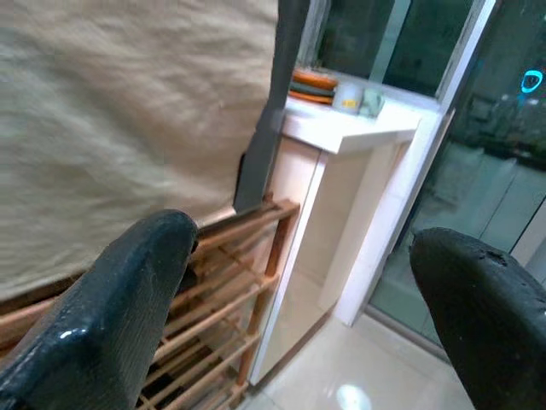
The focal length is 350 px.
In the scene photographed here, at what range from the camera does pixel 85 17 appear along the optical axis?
0.861 ft

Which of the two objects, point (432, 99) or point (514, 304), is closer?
point (514, 304)

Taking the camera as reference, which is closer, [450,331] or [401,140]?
[450,331]

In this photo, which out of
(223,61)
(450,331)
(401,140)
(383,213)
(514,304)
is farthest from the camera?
(383,213)

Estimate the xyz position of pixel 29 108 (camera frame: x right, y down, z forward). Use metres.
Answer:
(-0.184, -0.073, 0.260)

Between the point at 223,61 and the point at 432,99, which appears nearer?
the point at 223,61

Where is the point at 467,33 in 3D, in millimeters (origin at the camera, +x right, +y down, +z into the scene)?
(520, -457, 919)

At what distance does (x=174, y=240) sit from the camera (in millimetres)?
87

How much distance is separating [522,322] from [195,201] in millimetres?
414

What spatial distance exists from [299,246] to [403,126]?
46.2 cm

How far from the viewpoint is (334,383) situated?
100.1cm

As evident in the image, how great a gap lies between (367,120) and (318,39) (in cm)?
43.8

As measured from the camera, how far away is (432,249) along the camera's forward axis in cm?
8.9

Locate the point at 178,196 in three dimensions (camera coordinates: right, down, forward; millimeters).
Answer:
(-114, -9, 418)

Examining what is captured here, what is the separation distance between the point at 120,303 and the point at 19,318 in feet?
1.10

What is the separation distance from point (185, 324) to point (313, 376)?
563 mm

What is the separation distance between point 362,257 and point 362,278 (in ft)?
0.25

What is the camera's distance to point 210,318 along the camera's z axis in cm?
63.6

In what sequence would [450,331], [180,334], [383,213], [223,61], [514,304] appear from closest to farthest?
[514,304] < [450,331] < [223,61] < [180,334] < [383,213]

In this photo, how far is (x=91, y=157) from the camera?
311 mm

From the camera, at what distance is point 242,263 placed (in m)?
0.76

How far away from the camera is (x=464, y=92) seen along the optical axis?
1.02 m

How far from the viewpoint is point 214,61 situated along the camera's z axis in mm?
368
